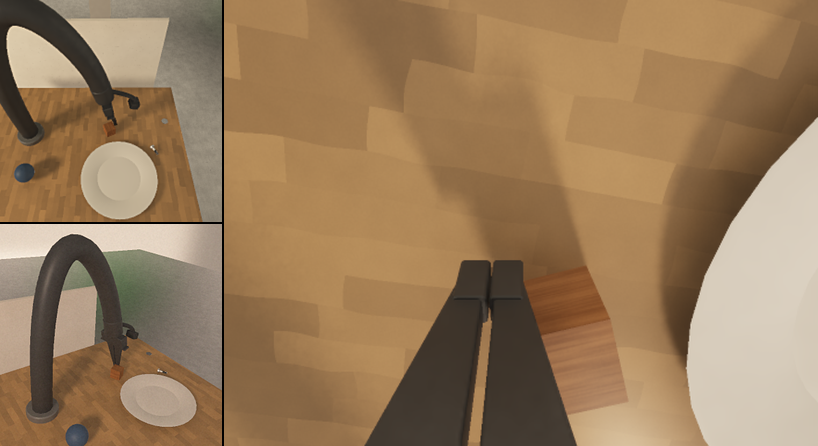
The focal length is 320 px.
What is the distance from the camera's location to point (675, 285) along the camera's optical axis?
0.13 metres

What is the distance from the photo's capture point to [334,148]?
0.12 m

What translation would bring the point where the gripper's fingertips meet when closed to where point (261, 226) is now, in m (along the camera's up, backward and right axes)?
(0.016, -0.010, -0.090)

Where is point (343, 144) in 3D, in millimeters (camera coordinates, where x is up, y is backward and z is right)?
(28, -115, -63)

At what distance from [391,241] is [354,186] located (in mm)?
24

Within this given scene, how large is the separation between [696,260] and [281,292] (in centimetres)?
17.0

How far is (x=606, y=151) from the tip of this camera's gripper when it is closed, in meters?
0.06

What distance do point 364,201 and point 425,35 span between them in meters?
0.06

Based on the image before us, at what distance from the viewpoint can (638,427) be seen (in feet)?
0.52

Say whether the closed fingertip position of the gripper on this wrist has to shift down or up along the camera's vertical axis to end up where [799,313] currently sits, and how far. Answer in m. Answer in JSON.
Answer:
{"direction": "down", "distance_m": 0.020}

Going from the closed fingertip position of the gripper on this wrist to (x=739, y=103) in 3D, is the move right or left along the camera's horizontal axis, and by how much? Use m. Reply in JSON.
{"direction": "right", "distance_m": 0.085}

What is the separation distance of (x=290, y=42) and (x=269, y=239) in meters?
0.07

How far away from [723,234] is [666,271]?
0.03 m

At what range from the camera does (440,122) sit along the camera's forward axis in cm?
11.3

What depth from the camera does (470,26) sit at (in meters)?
0.10

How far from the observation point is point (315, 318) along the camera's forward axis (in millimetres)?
138

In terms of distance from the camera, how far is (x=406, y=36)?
0.10m

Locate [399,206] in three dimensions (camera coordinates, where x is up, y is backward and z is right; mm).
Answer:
(6, -122, -46)

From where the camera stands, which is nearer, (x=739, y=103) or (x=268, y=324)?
(x=739, y=103)

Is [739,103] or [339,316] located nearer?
[739,103]

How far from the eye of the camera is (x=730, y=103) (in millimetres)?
112

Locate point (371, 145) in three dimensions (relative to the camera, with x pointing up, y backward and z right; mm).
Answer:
(27, -115, -53)

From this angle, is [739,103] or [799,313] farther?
[799,313]

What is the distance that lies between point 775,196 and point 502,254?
96 mm

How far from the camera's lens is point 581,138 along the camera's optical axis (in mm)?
115
